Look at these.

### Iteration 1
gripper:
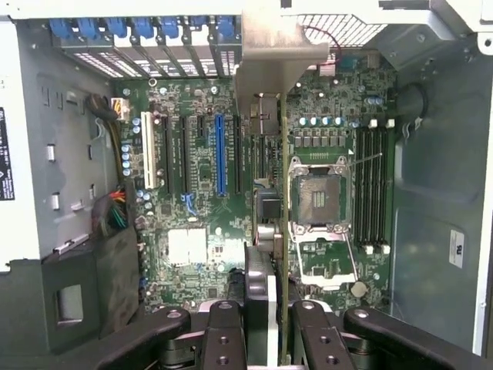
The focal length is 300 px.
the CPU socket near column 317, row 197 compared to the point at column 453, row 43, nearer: The point at column 453, row 43
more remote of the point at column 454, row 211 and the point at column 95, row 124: The point at column 95, row 124
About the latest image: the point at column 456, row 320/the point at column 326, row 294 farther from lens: The point at column 326, row 294
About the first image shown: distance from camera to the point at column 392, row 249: 14.5 in

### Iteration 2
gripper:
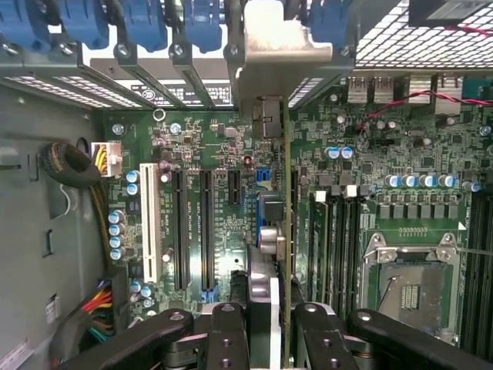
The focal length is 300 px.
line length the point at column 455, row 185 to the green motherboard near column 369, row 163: 2.7 in
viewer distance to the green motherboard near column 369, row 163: 8.8 in
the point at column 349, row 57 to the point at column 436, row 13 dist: 1.2 in
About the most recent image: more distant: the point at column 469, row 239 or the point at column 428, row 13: The point at column 469, row 239

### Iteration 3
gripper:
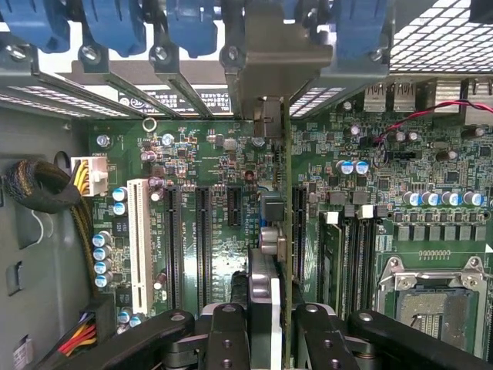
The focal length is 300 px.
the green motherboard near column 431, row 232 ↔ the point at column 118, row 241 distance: 8.1 in
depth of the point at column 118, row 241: 7.9 in
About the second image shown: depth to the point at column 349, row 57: 4.4 in

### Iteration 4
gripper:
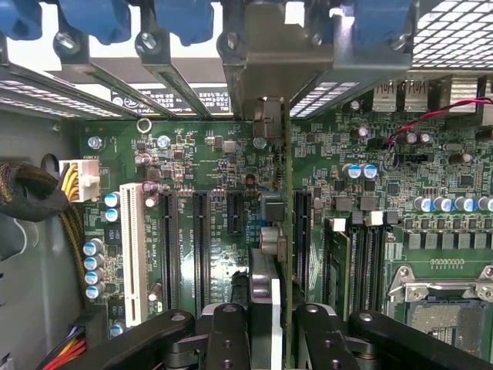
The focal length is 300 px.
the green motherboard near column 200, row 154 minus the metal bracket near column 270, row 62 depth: 4.2 in
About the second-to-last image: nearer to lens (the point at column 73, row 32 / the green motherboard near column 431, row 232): The point at column 73, row 32
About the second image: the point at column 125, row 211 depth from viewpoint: 8.7 in
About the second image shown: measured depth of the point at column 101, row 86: 5.7 in
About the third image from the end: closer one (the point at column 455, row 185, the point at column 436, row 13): The point at column 436, row 13
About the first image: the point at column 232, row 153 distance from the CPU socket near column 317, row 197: 4.5 in
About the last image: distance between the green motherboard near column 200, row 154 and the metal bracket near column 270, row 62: 4.4 in
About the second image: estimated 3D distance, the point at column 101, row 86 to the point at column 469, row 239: 10.7 in
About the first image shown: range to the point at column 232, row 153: 13.9 in
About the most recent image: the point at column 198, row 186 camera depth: 7.3 in
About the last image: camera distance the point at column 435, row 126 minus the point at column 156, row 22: 4.4 in
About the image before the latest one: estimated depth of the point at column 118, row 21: 2.8 in
